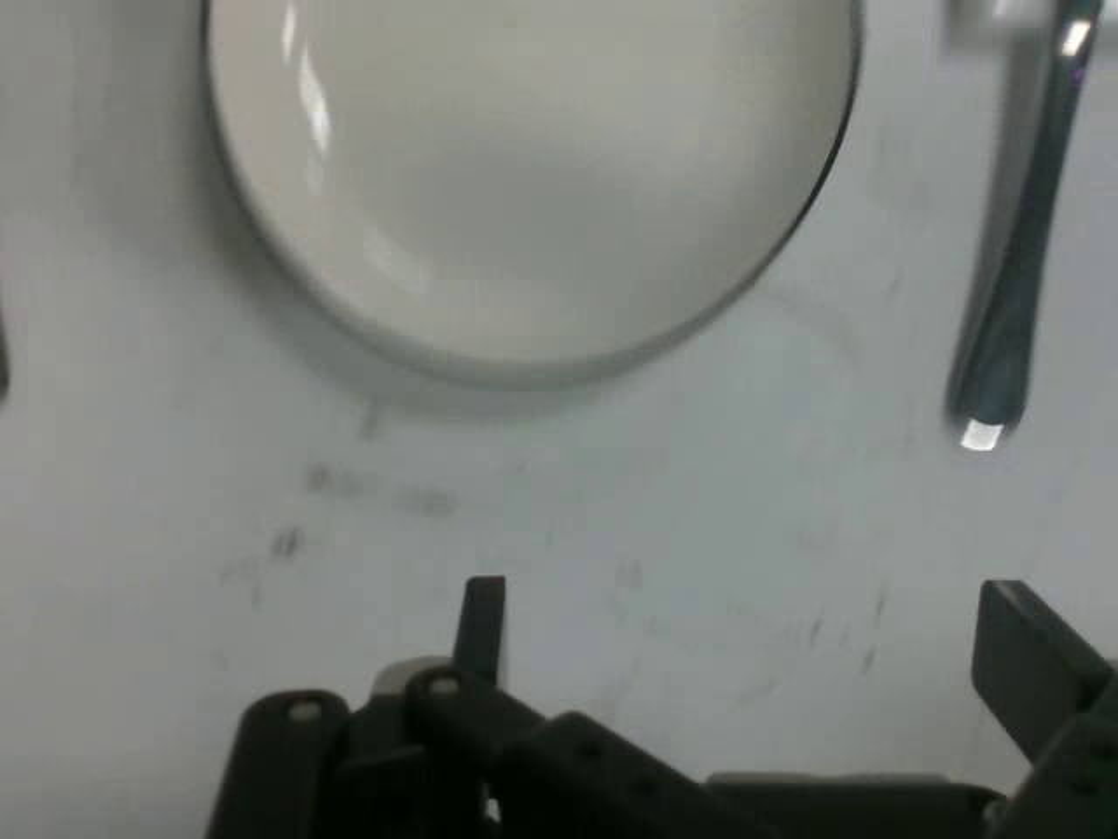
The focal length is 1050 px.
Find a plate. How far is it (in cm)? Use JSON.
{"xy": [524, 158], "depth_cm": 31.7}
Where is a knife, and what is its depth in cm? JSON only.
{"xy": [1000, 350], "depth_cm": 32.1}
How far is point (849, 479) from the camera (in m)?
0.325
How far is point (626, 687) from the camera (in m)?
0.326
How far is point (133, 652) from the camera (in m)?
0.323
